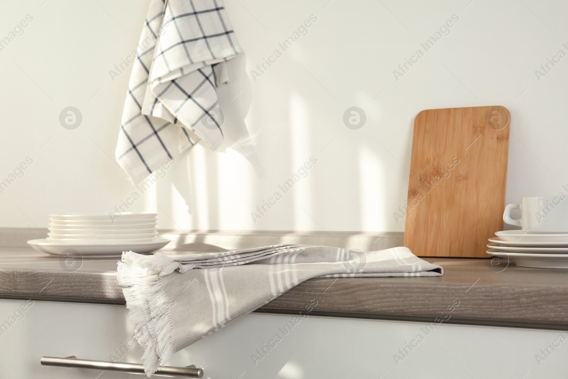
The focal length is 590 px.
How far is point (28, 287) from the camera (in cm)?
94.3
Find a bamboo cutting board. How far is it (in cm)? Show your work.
Location: (457, 180)
Opposite edges: (442, 255), (471, 107)
Span in pixels = sqrt((471 - 442)^2 + (255 - 107)^2) = 151 px
True span: about 28.6 cm
Depth = focal length * true span / span in pixels = 590 * 28.6 / 151 = 111.7 cm
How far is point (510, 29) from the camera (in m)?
1.124
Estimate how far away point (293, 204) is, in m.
1.248
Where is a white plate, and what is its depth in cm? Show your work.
Location: (97, 248)
Opposite edges: (31, 246), (169, 242)
Span in pixels = sqrt((169 - 31)^2 + (246 - 242)^2) = 138 px
True span: about 26.3 cm
Depth = focal length * true span / span in pixels = 590 * 26.3 / 138 = 112.4 cm
